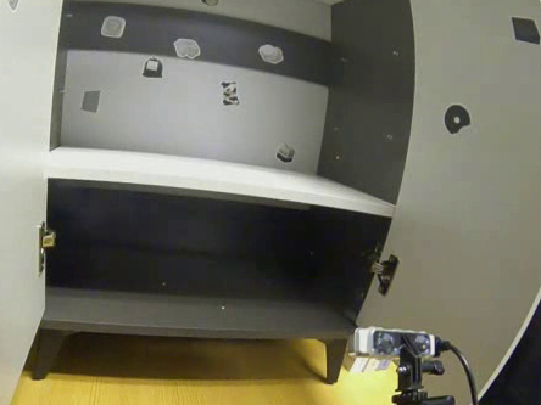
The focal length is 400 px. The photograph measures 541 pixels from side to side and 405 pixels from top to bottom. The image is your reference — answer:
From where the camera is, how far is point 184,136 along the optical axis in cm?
68.2

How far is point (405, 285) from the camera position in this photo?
1.560 ft

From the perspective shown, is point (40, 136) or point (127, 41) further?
point (127, 41)

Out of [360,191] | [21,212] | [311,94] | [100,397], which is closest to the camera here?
[21,212]

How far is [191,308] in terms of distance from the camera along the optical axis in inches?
19.29

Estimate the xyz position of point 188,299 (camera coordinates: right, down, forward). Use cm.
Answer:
(-11.0, 15.2, 51.1)

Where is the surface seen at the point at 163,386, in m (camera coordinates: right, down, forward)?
(-0.133, 0.288, 0.469)

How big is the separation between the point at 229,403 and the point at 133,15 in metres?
0.734

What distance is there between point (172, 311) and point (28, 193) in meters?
0.265

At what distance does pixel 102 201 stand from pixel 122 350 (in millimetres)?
307

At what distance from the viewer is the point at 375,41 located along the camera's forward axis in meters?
0.605

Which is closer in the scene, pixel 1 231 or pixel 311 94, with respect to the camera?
pixel 1 231

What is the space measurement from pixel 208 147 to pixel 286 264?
0.936 ft

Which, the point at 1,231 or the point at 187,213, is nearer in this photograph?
the point at 1,231

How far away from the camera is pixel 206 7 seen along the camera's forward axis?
0.651m

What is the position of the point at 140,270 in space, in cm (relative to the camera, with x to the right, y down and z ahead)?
(-19.9, 12.0, 56.7)

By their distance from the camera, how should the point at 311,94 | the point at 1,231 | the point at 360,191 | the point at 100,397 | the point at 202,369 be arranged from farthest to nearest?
the point at 311,94 > the point at 360,191 > the point at 202,369 > the point at 100,397 > the point at 1,231

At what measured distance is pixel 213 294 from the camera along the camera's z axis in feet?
1.785

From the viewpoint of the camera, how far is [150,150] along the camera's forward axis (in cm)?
66.3

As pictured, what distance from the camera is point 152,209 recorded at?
2.267 ft

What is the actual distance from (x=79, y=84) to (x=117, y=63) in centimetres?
7.9

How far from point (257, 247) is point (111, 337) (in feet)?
1.169

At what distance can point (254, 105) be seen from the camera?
2.359ft
